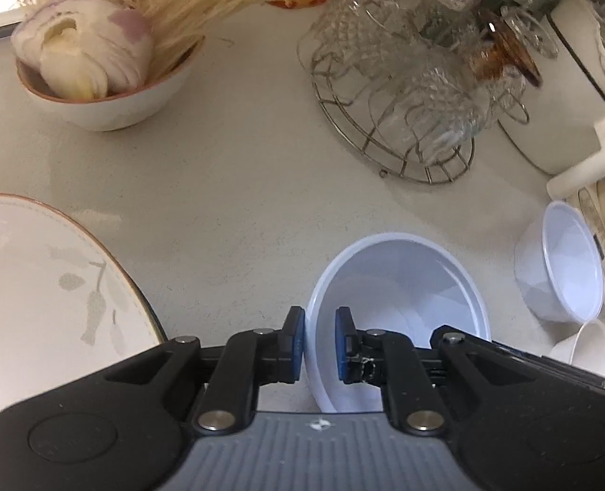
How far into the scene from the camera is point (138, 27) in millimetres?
126

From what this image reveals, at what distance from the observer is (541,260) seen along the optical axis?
0.797 ft

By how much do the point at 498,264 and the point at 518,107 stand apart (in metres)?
0.185

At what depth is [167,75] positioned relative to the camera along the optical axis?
153 mm

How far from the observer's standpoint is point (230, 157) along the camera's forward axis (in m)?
0.225

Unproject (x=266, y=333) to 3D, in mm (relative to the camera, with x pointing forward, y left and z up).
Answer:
(105, 11, -27)

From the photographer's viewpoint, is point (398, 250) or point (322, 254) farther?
point (322, 254)

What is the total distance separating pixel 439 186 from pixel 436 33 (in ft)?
0.446

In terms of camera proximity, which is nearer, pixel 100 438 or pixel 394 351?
pixel 100 438

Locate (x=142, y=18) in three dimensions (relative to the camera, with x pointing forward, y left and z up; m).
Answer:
(0.131, 0.078, 0.106)

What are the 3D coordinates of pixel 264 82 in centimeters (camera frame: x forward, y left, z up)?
(25.5, 3.0, 12.6)

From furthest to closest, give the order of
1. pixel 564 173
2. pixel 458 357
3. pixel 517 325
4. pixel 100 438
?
pixel 564 173, pixel 517 325, pixel 458 357, pixel 100 438

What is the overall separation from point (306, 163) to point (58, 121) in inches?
7.17

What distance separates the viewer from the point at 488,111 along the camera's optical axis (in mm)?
202

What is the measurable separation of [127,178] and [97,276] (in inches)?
3.40

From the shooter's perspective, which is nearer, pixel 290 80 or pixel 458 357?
pixel 458 357

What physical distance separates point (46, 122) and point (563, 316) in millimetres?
428

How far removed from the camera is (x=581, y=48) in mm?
223

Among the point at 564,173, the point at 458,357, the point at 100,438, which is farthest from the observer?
the point at 564,173

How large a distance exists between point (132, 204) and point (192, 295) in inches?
2.58

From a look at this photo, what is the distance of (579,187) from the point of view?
282 mm

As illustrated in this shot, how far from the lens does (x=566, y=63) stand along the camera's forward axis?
24.3 cm

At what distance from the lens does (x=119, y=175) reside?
19.7 cm
